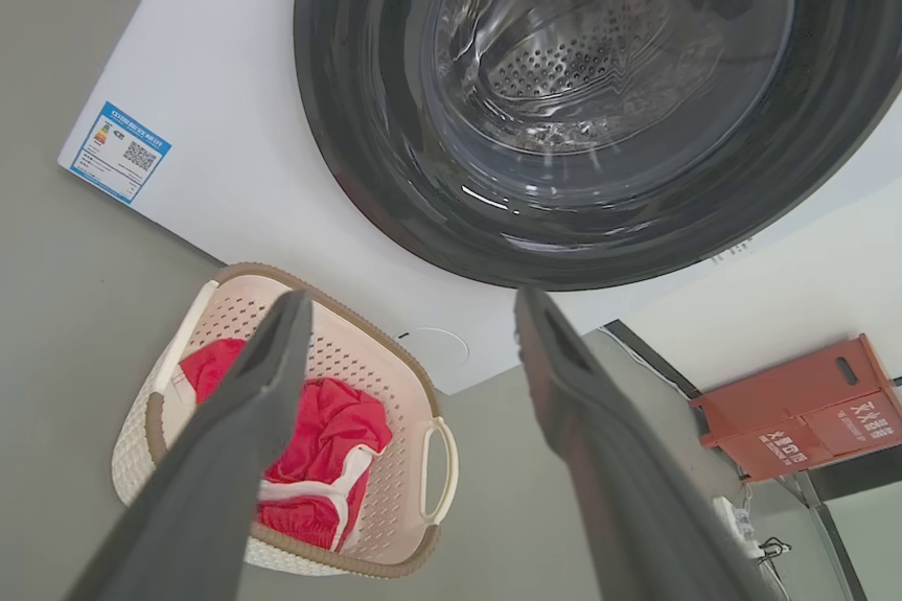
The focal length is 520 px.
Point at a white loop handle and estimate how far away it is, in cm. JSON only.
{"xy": [453, 472], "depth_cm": 54.2}
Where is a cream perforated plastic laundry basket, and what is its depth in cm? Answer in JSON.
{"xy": [355, 355], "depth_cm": 61.1}
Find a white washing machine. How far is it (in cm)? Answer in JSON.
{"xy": [477, 84], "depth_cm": 49.8}
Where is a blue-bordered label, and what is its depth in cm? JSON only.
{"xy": [123, 152], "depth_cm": 54.7}
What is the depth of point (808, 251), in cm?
133.6
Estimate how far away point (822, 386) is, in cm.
161.7
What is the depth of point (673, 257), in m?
0.56
